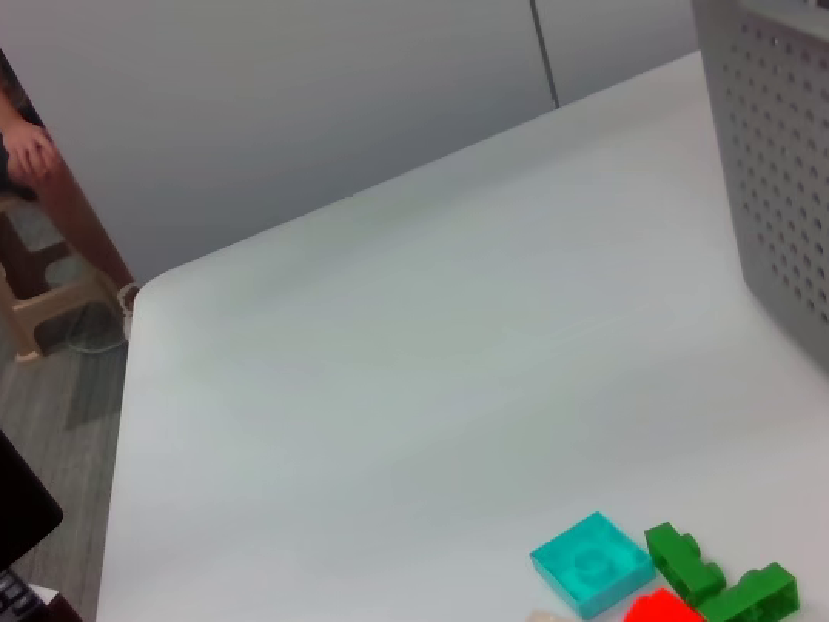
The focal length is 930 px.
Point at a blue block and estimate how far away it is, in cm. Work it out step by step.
Position in the image: (590, 562)
Edge pixels: (555, 589), (630, 541)
Size in pixels = √((630 - 555)² + (589 - 541)²) = 89 px
True size ≈ 3.2 cm
Depth = focal length · true size / size in pixels = 930 · 3.2 / 89 = 33.4 cm
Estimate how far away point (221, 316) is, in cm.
61.3
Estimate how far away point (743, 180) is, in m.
0.380
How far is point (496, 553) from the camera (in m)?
0.369
